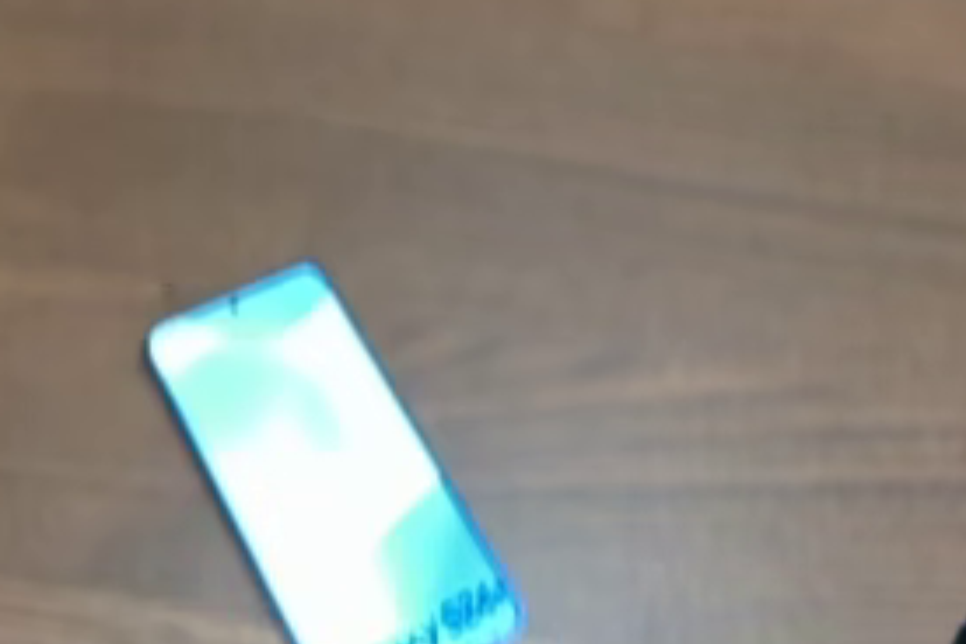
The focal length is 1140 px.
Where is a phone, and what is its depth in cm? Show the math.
Location: (351, 523)
Edges: (238, 536), (422, 436)
Size in the image = √((422 - 238)² + (536 - 436)²) = 209 px
True size ≈ 7.4 cm
Distance = focal length × true size / size in the image = 1140 × 7.4 / 209 = 40.4 cm
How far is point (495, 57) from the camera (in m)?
0.513
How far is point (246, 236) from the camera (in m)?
0.454
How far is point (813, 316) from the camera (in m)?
0.471
